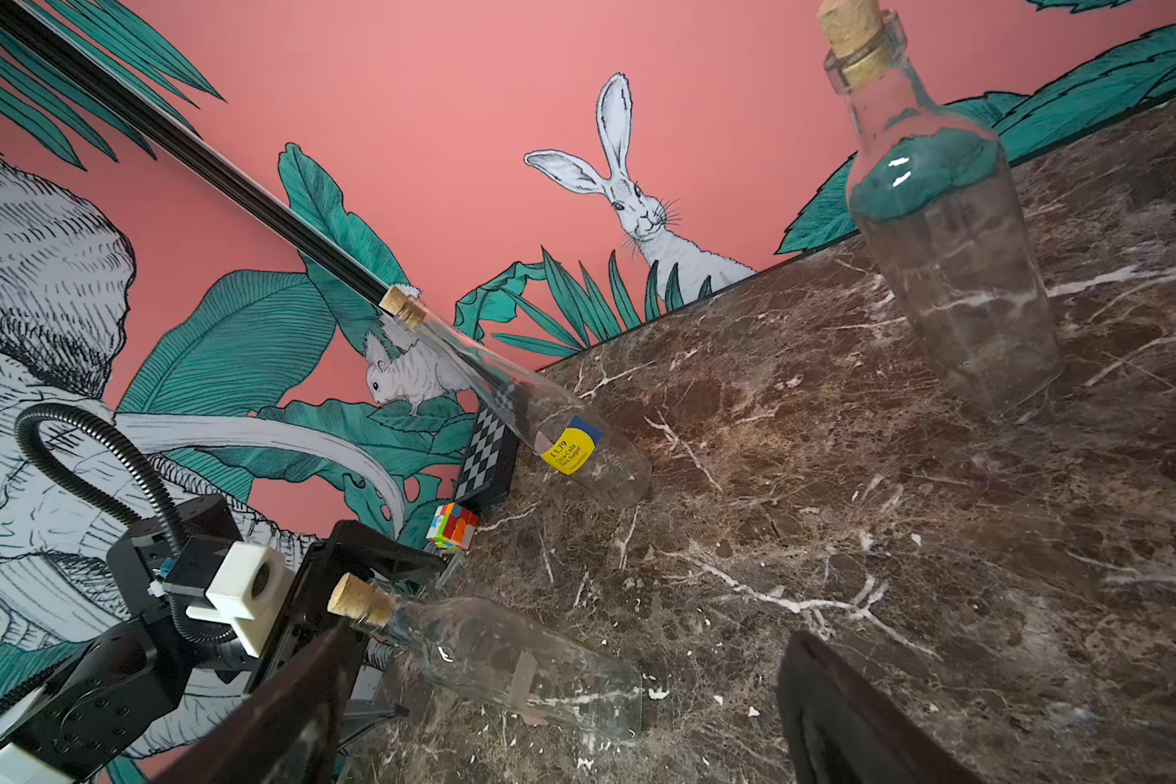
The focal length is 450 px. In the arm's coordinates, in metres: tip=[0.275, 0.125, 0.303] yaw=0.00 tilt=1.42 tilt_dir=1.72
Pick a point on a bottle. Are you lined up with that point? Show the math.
Bottle: at (935, 210)
Where the gripper would land if lowered vertically: below the picture
Offset right in the picture ≈ 0.155 m
Offset up in the picture ≈ 0.190 m
Picture right, in the arm's axes = (cos(yaw), sin(yaw)) = (cos(0.00), sin(0.00)) = (1.000, 0.000)
Picture up, in the arm's axes = (-sin(yaw), cos(yaw)) = (0.000, 1.000)
Move = offset right × picture right + offset up × picture up = 0.155 × (1.000, 0.000) + 0.190 × (0.000, 1.000) = (0.155, 0.190) m
New position = tip + move = (0.275, 0.125) + (0.155, 0.190) = (0.430, 0.315) m
Distance to move = √(0.155² + 0.190²) = 0.245 m
Lined up (within 0.02 m)? 0.245 ≥ 0.02, so no
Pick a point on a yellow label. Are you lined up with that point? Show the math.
Yellow label: at (582, 437)
Where the gripper would land if lowered vertically: below the picture
Offset right in the picture ≈ -0.136 m
Offset up in the picture ≈ 0.291 m
Picture right, in the arm's axes = (cos(yaw), sin(yaw)) = (cos(0.00), sin(0.00)) = (1.000, 0.000)
Picture up, in the arm's axes = (-sin(yaw), cos(yaw)) = (0.000, 1.000)
Move = offset right × picture right + offset up × picture up = -0.136 × (1.000, 0.000) + 0.291 × (0.000, 1.000) = (-0.136, 0.291) m
New position = tip + move = (0.275, 0.125) + (-0.136, 0.291) = (0.139, 0.416) m
Distance to move = √((-0.136)² + 0.291²) = 0.321 m
Lined up (within 0.02 m)? 0.321 ≥ 0.02, so no
